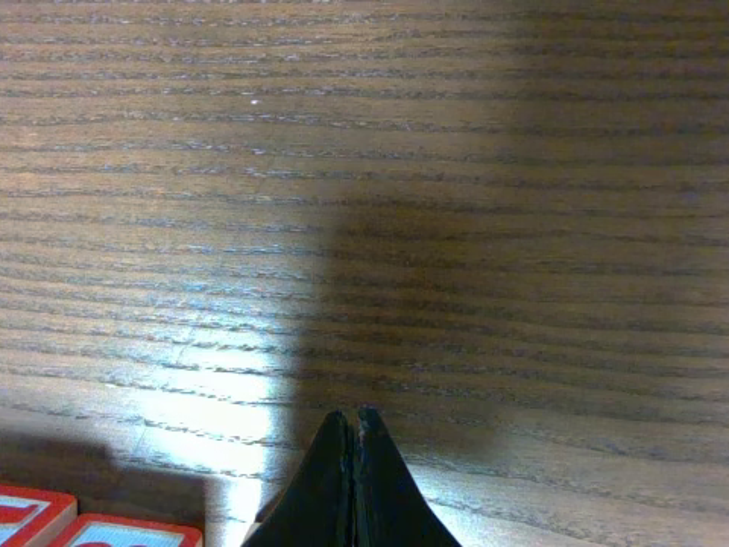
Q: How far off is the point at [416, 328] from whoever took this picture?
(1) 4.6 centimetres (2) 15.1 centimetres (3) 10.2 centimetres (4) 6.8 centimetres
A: (3) 10.2 centimetres
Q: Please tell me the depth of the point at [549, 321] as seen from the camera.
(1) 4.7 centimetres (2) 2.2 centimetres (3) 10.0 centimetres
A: (3) 10.0 centimetres
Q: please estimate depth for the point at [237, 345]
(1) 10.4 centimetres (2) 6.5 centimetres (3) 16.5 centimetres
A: (1) 10.4 centimetres
